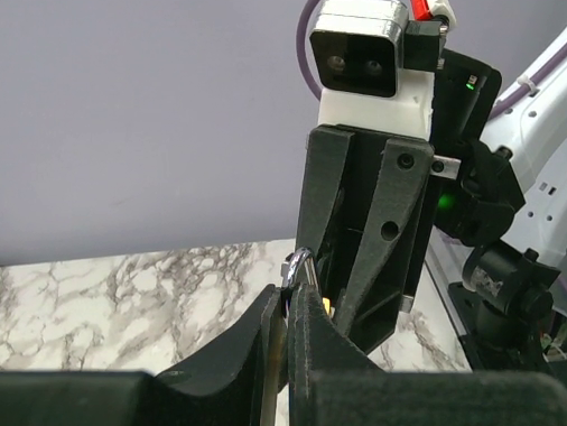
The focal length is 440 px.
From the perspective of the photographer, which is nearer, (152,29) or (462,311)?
(462,311)

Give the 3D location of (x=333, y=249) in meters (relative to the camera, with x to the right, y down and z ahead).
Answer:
(0.025, 0.019, 0.221)

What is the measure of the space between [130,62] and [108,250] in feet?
1.123

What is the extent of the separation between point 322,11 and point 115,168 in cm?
59.3

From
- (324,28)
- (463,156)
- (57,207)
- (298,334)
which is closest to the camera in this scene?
(298,334)

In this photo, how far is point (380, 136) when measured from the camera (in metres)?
0.214

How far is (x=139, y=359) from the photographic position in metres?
0.561

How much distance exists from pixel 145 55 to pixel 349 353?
631 mm

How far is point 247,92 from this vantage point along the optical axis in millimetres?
660

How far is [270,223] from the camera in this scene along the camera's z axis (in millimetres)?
784

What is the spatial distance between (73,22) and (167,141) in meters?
0.194

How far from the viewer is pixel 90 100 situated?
663mm

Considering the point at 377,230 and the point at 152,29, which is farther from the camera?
the point at 152,29

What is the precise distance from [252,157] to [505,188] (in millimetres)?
457

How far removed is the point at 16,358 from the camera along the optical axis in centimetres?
58.7

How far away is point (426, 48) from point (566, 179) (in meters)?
0.296

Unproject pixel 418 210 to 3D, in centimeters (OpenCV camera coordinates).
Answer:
(6.5, -0.1, 20.8)

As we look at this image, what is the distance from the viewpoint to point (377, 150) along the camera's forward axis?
21.6cm

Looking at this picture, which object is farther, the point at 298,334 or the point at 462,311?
the point at 462,311

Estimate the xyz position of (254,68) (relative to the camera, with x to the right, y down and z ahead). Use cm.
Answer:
(-4.0, -20.4, 64.1)

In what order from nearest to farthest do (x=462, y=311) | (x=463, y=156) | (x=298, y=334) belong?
(x=298, y=334) < (x=463, y=156) < (x=462, y=311)

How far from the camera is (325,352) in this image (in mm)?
86

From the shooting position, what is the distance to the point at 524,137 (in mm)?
330
